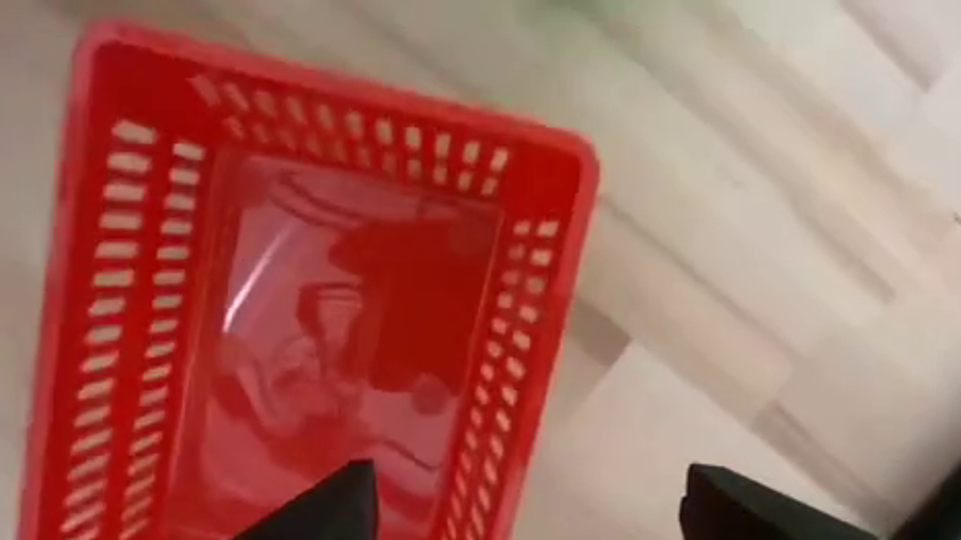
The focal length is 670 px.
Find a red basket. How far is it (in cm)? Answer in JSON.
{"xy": [323, 222], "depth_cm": 20.0}
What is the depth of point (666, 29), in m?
0.198
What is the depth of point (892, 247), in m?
0.211
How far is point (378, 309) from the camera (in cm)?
20.5
